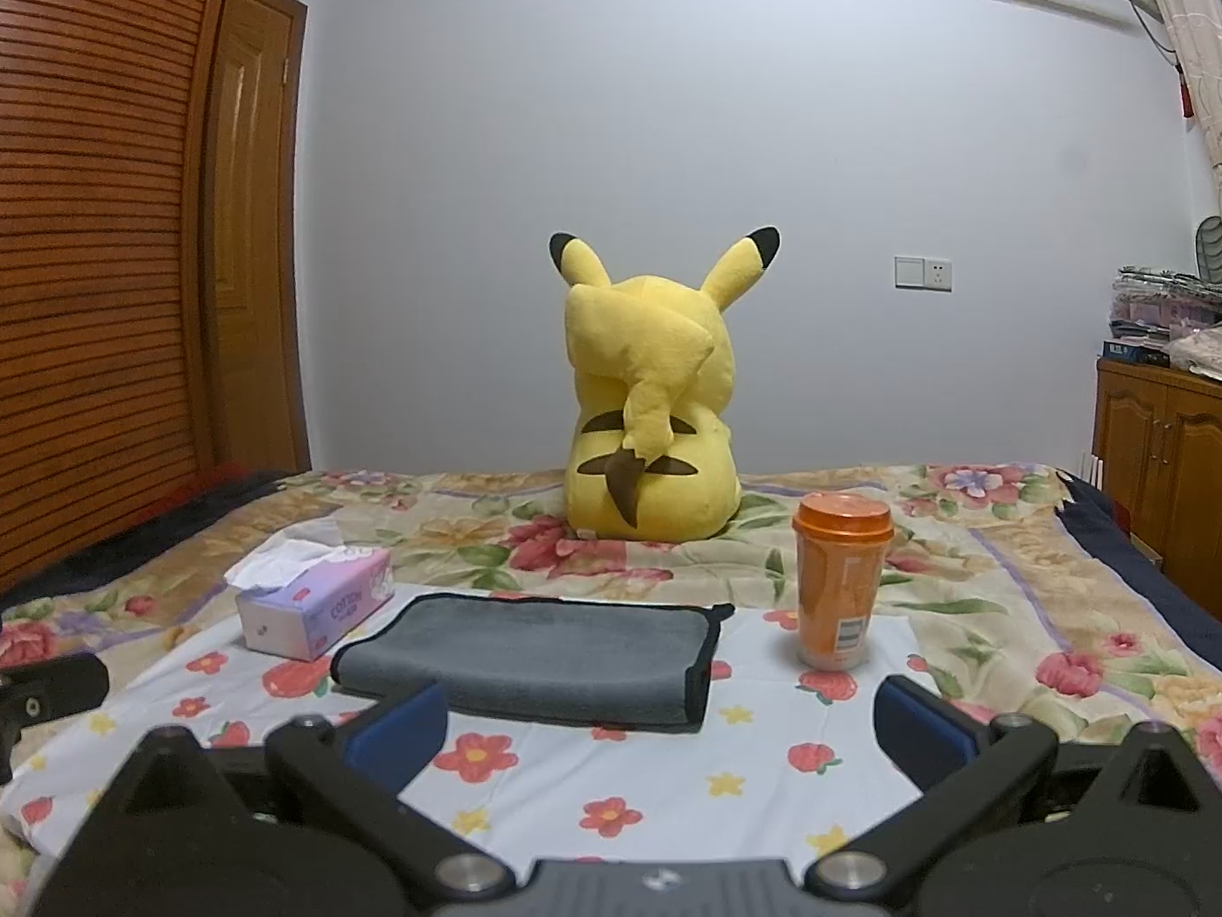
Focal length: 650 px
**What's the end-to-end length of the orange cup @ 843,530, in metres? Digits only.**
0.144

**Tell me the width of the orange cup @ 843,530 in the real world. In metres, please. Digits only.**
0.065

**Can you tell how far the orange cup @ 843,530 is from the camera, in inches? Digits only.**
18.7

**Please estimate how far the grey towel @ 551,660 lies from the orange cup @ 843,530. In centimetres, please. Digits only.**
25.1

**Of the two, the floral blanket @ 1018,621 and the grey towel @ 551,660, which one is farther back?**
floral blanket

